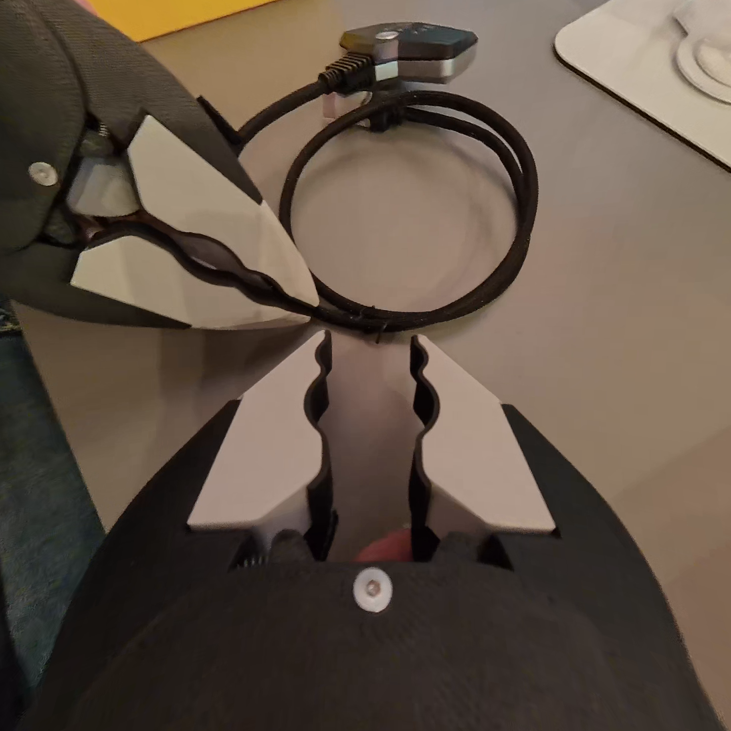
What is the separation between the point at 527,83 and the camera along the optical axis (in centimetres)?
24.1

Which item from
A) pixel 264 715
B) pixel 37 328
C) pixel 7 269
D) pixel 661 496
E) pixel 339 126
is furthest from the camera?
pixel 339 126

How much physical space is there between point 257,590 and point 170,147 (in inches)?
5.14

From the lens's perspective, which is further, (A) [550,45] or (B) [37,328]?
(A) [550,45]

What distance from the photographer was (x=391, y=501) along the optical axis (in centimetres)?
14.8

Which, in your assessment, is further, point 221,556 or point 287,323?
point 287,323

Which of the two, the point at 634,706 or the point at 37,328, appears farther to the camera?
the point at 37,328

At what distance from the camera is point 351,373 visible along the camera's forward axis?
0.555ft

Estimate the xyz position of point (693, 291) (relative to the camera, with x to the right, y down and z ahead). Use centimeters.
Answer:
(18.6, -4.2, 18.1)

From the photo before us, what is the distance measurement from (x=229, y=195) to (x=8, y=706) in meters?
0.26

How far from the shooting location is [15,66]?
8.6cm

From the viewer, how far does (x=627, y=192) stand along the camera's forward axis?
20.5 cm

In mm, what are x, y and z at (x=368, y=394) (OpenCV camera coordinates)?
(1, 15, 165)

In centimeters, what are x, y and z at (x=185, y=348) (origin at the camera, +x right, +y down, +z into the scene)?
(-9.7, -0.9, 17.6)

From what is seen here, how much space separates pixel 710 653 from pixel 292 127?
35.7cm

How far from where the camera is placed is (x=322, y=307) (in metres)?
0.17

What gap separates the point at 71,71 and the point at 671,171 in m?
0.31

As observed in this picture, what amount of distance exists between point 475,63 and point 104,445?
0.36 metres

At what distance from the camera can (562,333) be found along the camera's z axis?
0.17 metres

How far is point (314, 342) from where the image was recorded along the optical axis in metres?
0.12

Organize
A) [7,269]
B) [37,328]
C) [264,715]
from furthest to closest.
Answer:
[37,328] > [7,269] > [264,715]

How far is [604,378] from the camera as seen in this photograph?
16.5 centimetres

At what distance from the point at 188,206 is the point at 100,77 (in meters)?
0.04
